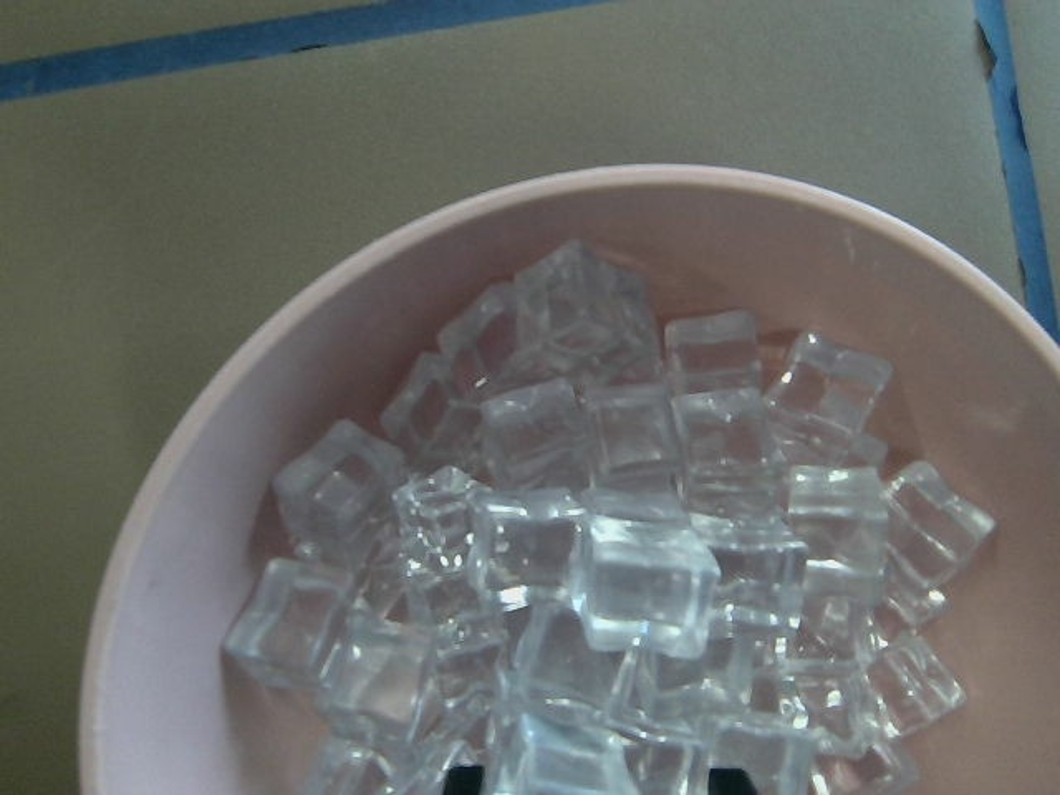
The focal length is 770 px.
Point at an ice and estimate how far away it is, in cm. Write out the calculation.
Location: (282, 638)
Endpoints: (263, 681), (313, 564)
Span in the image = sqrt((313 - 263)^2 + (681 - 564)^2) = 127 px
Real span ≈ 2.8 cm
Depth = focal length * real span / span in the image = 770 * 2.8 / 127 = 17.0 cm
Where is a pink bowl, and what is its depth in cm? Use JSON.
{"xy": [722, 239], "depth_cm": 15.7}
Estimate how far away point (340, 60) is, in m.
0.223
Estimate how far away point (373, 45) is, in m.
0.224
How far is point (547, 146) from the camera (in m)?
0.230
